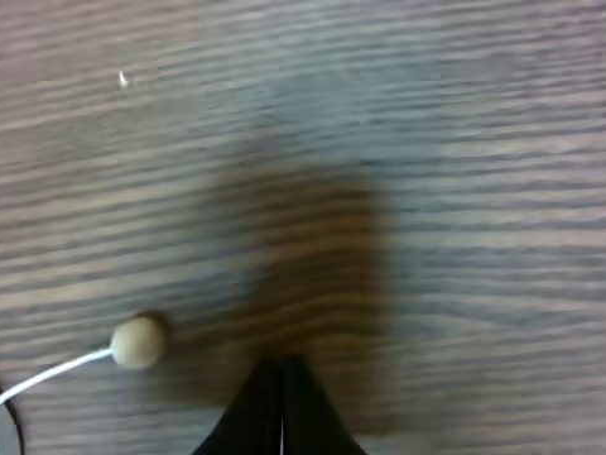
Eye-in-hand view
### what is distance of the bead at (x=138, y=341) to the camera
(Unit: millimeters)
Its depth is about 98mm.

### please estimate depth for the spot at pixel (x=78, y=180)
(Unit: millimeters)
Roughly 99mm from the viewpoint.

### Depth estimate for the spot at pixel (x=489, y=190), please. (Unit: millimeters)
98mm, roughly.

